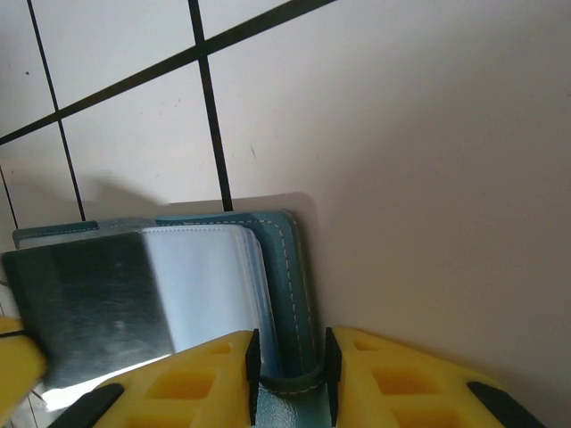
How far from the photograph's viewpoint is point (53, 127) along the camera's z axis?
0.16 m

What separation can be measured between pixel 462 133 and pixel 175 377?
2.87 inches

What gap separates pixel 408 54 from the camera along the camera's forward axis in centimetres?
6.7

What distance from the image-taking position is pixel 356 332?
0.09 metres

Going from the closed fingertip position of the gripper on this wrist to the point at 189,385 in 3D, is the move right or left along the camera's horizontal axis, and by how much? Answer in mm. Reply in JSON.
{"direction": "left", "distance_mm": 22}

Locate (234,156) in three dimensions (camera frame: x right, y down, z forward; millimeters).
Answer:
(-14, -17, 100)

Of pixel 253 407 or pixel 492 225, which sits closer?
pixel 492 225

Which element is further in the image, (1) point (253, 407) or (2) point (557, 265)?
(1) point (253, 407)

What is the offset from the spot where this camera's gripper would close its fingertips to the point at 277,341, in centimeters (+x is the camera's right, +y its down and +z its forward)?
(-0.4, 0.0, 0.5)

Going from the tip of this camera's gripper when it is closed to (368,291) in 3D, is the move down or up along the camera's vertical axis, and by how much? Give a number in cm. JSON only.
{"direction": "up", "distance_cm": 1.7}

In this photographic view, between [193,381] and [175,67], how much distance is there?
0.09 meters

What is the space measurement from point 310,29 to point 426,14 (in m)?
0.03

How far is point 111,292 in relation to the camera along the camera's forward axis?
0.426 ft

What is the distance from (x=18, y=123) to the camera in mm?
188

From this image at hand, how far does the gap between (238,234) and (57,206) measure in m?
0.14

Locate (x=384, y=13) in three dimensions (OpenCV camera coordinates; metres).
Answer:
(0.019, -0.040, 0.068)

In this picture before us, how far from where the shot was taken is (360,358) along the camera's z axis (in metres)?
0.07

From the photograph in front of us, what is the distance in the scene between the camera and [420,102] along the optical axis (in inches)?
2.67

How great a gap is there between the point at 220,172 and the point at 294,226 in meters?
0.03

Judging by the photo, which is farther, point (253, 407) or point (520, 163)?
point (253, 407)

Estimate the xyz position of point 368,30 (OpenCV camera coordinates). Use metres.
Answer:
(0.017, -0.038, 0.071)

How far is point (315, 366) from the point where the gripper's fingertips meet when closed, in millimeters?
9

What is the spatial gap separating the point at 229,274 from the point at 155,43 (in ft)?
0.25

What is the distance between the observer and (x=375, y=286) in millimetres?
83

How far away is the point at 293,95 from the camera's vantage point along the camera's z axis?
0.08 meters
